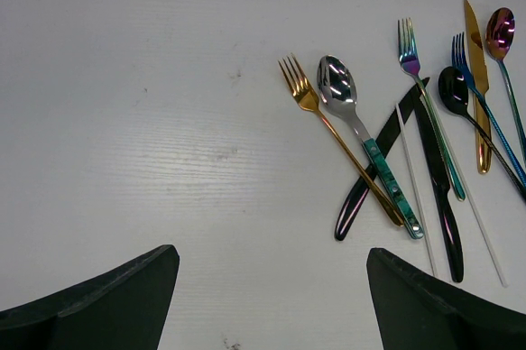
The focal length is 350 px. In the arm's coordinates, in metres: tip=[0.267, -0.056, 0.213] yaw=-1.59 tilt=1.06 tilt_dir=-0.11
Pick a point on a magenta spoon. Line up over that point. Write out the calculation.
Magenta spoon: at (501, 32)
Going straight down, the gripper lands at: (246, 266)
Gap right in the picture: about 0.283 m
Gap up in the picture: about 0.268 m
Picture right, in the arm's axes = (cos(yaw), sin(yaw)) = (cos(-1.59), sin(-1.59)) = (-0.019, -1.000)
Picture up, in the arm's axes = (-sin(yaw), cos(yaw)) = (1.000, -0.019)
Move = gap right * picture right + gap up * picture up = 0.283 * (-0.019, -1.000) + 0.268 * (1.000, -0.019) = (0.263, -0.288) m
Target = tip + move = (0.267, -0.056) + (0.263, -0.288) = (0.530, -0.344) m
Distance to move = sqrt(0.263^2 + (-0.288)^2) = 0.390 m
Lined up before moving (within 0.02 m)? 0.390 >= 0.02, so no
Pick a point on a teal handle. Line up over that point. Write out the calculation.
Teal handle: at (386, 178)
Going straight down, the gripper lands at: (246, 266)
Gap right in the picture: about 0.139 m
Gap up in the picture: about 0.091 m
Picture right, in the arm's axes = (cos(yaw), sin(yaw)) = (cos(-1.59), sin(-1.59)) = (-0.019, -1.000)
Picture up, in the arm's axes = (-sin(yaw), cos(yaw)) = (1.000, -0.019)
Move = gap right * picture right + gap up * picture up = 0.139 * (-0.019, -1.000) + 0.091 * (1.000, -0.019) = (0.088, -0.141) m
Target = tip + move = (0.267, -0.056) + (0.088, -0.141) = (0.355, -0.197) m
Distance to move = sqrt(0.088^2 + (-0.141)^2) = 0.166 m
Lined up before moving (within 0.02 m)? 0.166 >= 0.02, so no
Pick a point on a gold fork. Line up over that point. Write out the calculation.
Gold fork: at (338, 137)
Going straight down, the gripper lands at: (246, 266)
Gap right in the picture: about 0.092 m
Gap up in the picture: about 0.134 m
Picture right, in the arm's axes = (cos(yaw), sin(yaw)) = (cos(-1.59), sin(-1.59)) = (-0.019, -1.000)
Picture up, in the arm's axes = (-sin(yaw), cos(yaw)) = (1.000, -0.019)
Move = gap right * picture right + gap up * picture up = 0.092 * (-0.019, -1.000) + 0.134 * (1.000, -0.019) = (0.132, -0.095) m
Target = tip + move = (0.267, -0.056) + (0.132, -0.095) = (0.399, -0.151) m
Distance to move = sqrt(0.132^2 + (-0.095)^2) = 0.163 m
Lined up before moving (within 0.02 m)? 0.163 >= 0.02, so no
